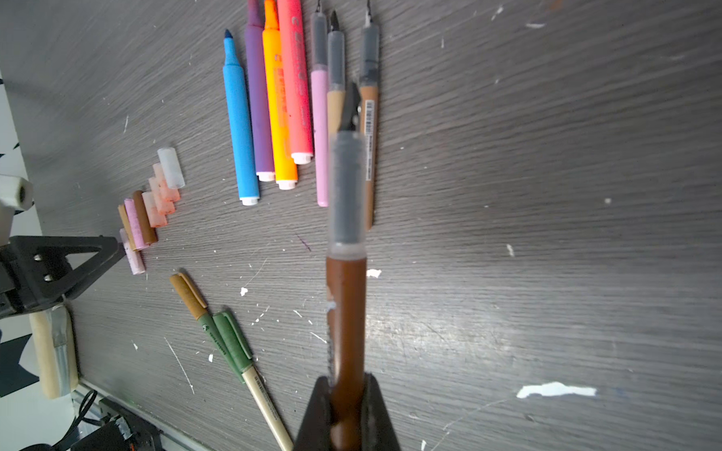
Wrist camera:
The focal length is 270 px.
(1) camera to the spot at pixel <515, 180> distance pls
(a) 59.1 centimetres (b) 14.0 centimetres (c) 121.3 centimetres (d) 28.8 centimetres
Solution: (b)
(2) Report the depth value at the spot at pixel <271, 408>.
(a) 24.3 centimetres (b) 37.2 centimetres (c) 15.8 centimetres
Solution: (a)
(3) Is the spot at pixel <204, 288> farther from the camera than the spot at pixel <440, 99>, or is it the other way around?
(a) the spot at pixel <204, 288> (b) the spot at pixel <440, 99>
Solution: (a)
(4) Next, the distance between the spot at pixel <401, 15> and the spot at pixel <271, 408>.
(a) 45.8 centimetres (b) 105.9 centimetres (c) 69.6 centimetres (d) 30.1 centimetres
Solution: (d)
